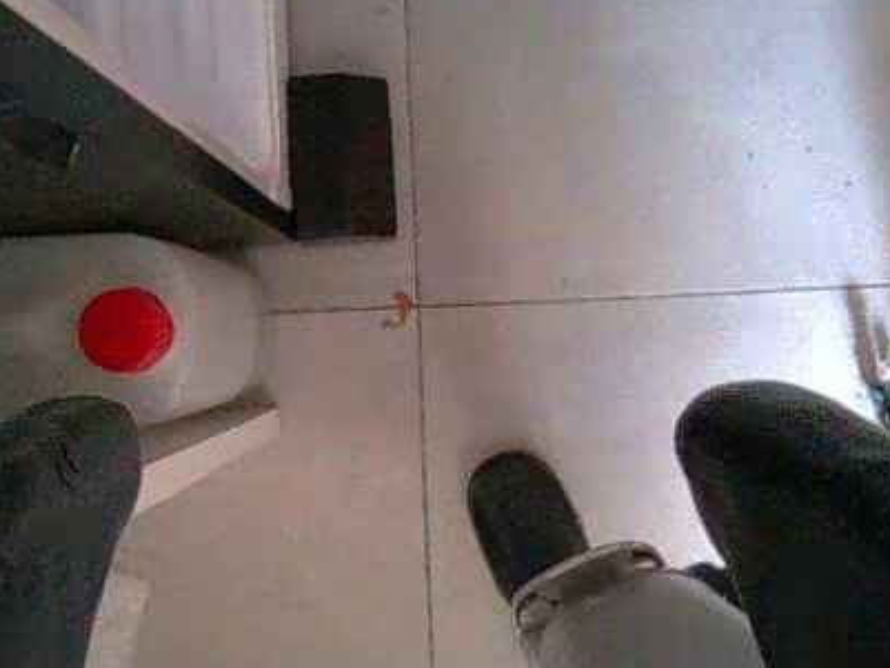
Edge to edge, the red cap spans 1.9in.
